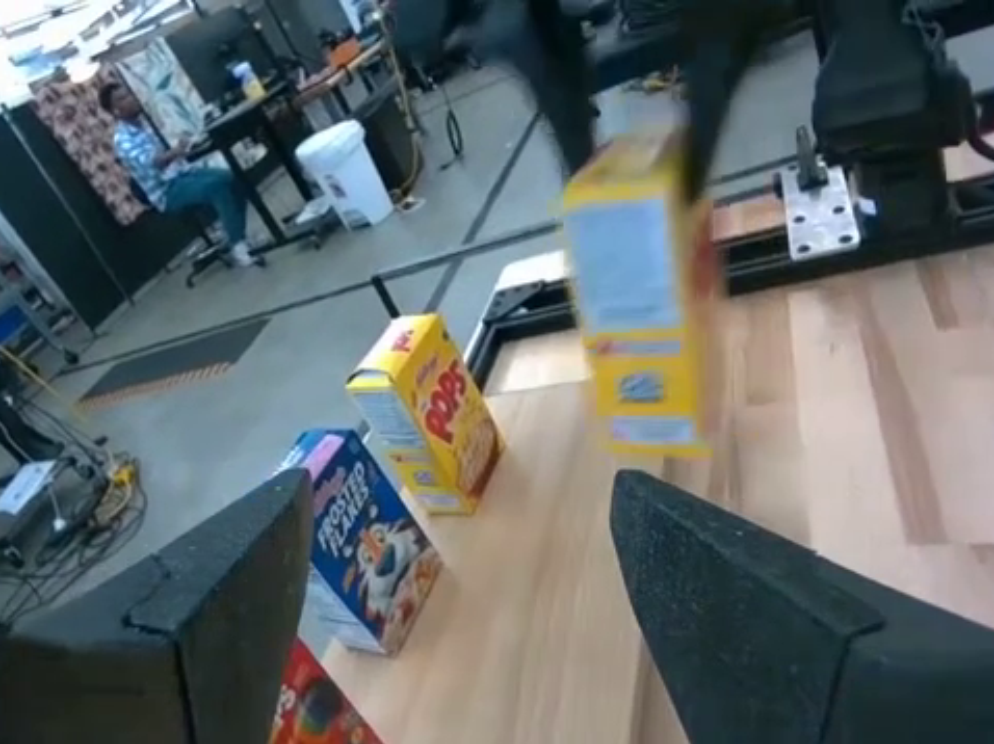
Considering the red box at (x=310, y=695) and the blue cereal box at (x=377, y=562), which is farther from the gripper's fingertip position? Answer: the blue cereal box
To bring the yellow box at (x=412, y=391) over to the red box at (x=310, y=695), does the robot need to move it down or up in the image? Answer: down
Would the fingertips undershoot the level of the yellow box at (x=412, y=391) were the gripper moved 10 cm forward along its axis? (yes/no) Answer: yes
